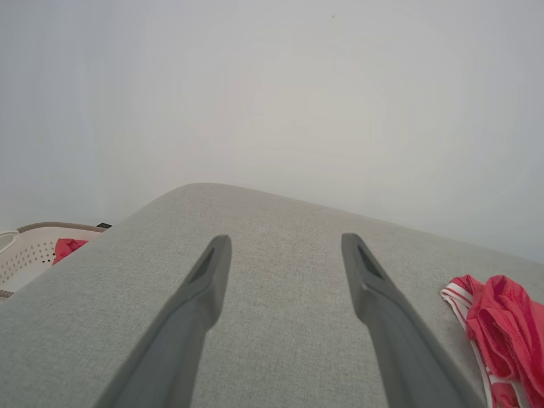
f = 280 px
At what distance from the camera does the point at x=288, y=352 appear (meters)? Roughly is fine.
0.25 metres
Along the camera's depth axis, how much farther is the point at x=424, y=106 than the point at x=302, y=331 (meters)? Roughly is fine.
0.30 metres
how far apart the point at x=424, y=106 and the point at x=288, y=352
(Unit: meters) Roughly is fine.
0.56 metres
How much extra depth does the point at x=15, y=223 have over the point at x=130, y=340 (meters)? Roughly is fine.
0.41 metres
Nearer to camera: the point at x=335, y=387, or the point at x=80, y=47?
the point at x=335, y=387
